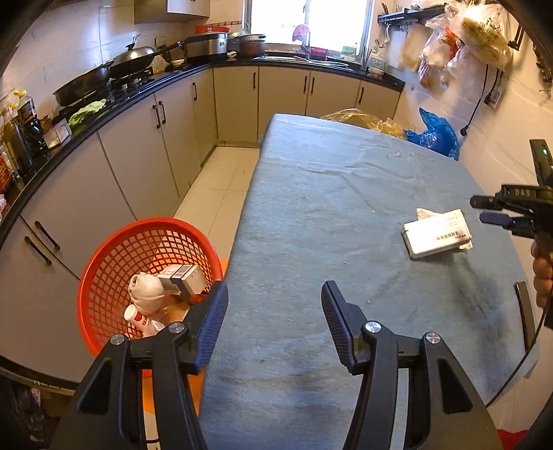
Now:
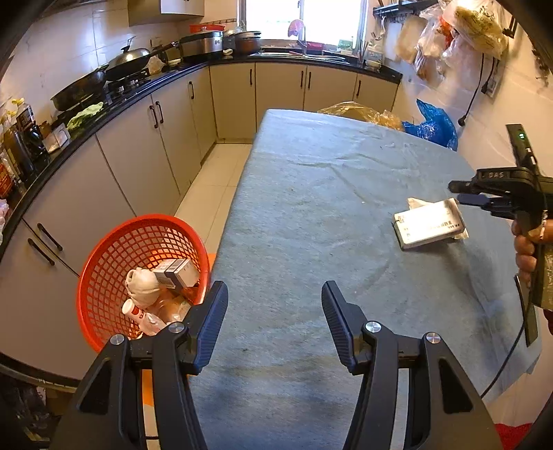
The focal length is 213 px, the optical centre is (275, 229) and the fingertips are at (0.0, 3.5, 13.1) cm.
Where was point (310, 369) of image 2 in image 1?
[327, 378]
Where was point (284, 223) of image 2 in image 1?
[298, 231]
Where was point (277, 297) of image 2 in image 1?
[294, 306]
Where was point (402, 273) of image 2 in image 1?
[412, 282]
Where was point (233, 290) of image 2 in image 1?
[248, 300]
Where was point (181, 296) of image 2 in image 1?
[186, 302]
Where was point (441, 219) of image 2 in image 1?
[448, 230]
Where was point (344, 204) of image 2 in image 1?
[355, 213]
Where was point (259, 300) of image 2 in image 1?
[276, 310]
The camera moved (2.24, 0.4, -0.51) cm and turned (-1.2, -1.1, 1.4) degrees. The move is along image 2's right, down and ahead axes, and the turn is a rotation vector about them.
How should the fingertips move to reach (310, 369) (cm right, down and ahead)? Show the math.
Same point in image 1: (327, 378)
Lens distortion: too large to triangulate
Depth by eye ~ 16.5 cm
Right of the camera ~ 3.3 cm
Down from the camera ~ 13.0 cm
From the fingertips = (right, down, depth) - fingertips = (3.3, 13.0, 16.5) - (0.0, 3.5, 13.1) = (3.3, 9.5, 3.4) cm
Is that point where the fingertips would close? no
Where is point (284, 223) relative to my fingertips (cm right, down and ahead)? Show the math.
Same point in image 1: (298, 231)
Lens distortion: small
With the camera's turn undone = (298, 231) rotated by (1.2, 1.1, -1.4) degrees = (302, 226)
Parallax in x = 302 - 284 = 18 px
Pixels from centre = 302 - 275 = 27 px
Depth = (focal length * move right - pixels from centre * move ahead) / parallax = (213 * 2.24 - 27 * (-0.51)) / 18 = (477.12 - (-13.77)) / 18 = 490.89 / 18 = 27.3 cm
Right of the camera = (x - centre x) * depth / focal length = (284 - 275) * 27.3 / 213 = 1.2 cm
Down from the camera = (y - centre y) * depth / focal length = (223 - 229) * 27.3 / 213 = -0.8 cm
From the fingertips = (right, down, depth) - fingertips = (1.2, -0.8, 27.3) - (0.0, 3.5, 13.1) = (1.2, -4.3, 14.2) cm
Is that point where the fingertips would close? no
